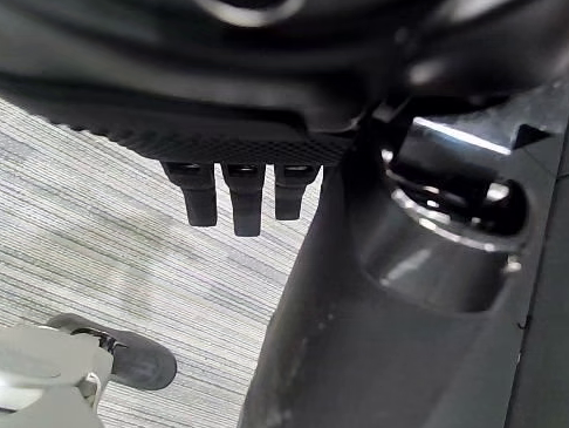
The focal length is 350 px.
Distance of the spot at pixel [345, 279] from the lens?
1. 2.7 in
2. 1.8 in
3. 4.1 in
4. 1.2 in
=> 1
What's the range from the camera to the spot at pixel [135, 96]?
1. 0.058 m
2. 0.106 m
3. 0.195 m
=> 1
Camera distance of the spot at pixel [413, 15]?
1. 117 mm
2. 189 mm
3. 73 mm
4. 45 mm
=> 4
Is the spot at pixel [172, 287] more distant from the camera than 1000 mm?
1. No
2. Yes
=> 1
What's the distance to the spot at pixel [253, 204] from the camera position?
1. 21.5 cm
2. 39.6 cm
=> 1
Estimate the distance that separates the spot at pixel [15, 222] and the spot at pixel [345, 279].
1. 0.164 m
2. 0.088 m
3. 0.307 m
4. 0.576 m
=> 4
